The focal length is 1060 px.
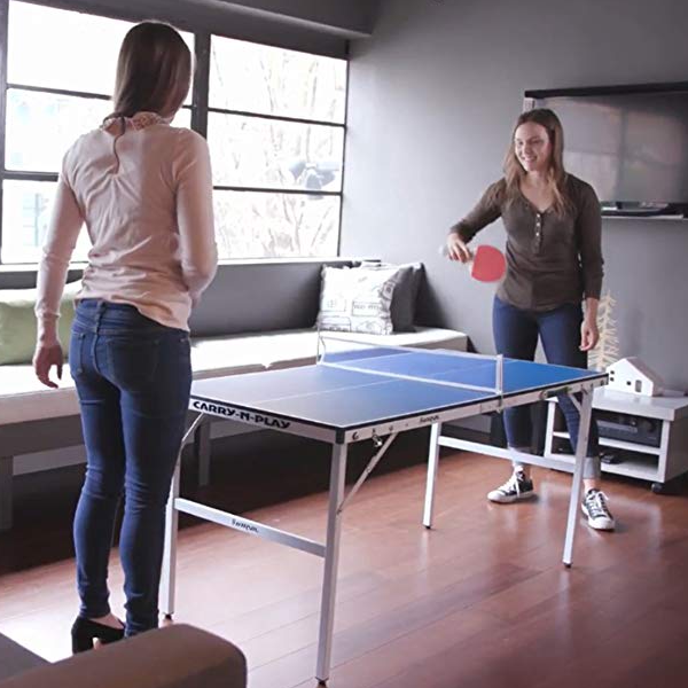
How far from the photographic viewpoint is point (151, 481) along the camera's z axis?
2.36m

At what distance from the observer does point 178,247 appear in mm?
2304

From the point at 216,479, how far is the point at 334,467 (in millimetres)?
2027

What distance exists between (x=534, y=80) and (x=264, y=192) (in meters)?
1.50

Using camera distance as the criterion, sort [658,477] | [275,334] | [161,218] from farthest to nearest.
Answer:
[275,334]
[658,477]
[161,218]

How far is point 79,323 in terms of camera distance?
7.71 ft

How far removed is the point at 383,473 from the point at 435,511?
24.0 inches

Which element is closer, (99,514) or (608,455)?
(99,514)

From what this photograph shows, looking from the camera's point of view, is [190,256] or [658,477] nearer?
[190,256]

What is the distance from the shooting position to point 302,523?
388 centimetres

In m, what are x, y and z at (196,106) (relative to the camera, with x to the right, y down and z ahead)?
(-0.71, -1.15, 5.15)

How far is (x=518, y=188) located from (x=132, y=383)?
80.8 inches

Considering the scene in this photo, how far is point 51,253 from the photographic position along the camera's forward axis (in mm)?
2396

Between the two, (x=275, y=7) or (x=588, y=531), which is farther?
(x=275, y=7)

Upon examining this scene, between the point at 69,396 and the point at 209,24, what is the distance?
7.38ft

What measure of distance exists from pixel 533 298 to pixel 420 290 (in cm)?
194

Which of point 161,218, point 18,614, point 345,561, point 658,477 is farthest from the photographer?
point 658,477

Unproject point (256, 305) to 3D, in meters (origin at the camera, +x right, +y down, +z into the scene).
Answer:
(-0.45, -0.20, 5.43)

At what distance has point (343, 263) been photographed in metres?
5.87

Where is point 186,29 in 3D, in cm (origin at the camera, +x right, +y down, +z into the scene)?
(-75, -149, 505)

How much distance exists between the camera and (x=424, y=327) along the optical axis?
18.9 ft

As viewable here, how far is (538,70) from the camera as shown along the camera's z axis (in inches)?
205

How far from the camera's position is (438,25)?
5557 millimetres
